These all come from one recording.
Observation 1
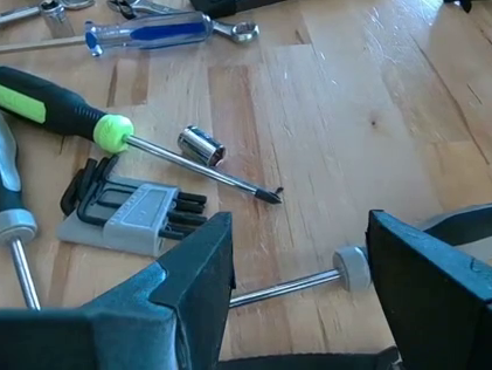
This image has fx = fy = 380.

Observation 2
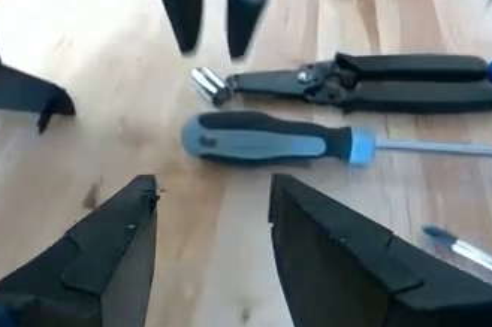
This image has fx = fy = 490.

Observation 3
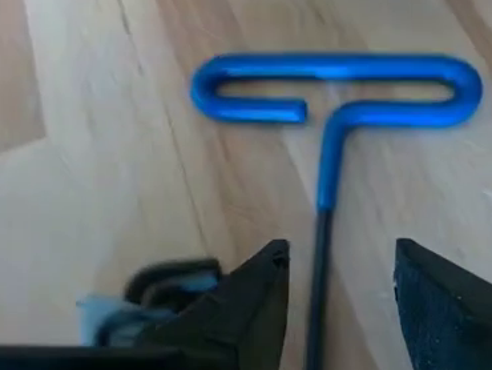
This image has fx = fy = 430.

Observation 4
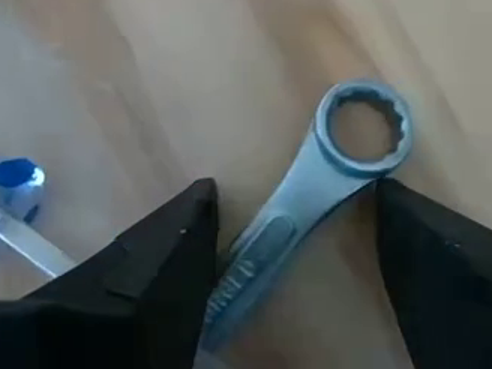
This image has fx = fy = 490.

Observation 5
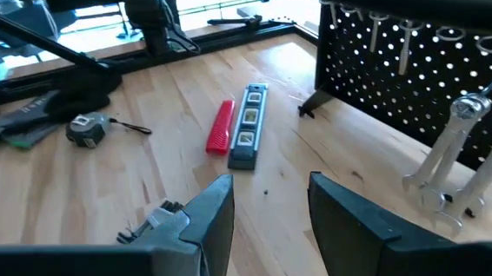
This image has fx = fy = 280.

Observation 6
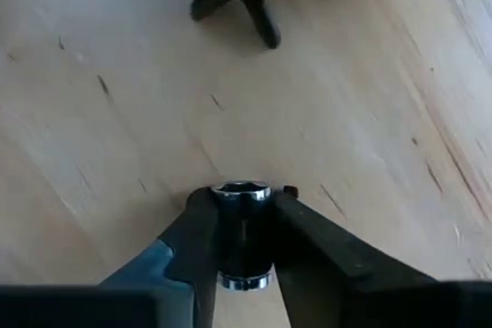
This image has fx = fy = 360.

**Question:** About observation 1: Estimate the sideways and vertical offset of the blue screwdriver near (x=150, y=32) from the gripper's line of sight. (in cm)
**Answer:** left: 10.1, then up: 4.7

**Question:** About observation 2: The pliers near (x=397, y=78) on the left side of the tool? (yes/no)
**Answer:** no

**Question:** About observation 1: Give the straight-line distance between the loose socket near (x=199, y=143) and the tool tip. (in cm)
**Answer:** 13.2

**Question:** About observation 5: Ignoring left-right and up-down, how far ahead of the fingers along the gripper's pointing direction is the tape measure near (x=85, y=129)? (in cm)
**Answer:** 32.7

